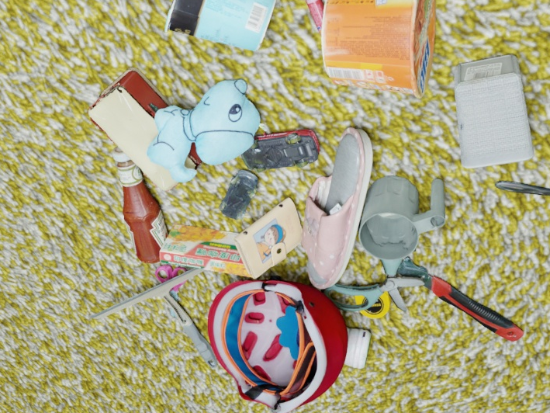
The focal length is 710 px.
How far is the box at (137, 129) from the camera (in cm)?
104.1
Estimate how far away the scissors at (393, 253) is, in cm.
113.1
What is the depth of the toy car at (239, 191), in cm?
110.2
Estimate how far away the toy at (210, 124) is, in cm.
99.8
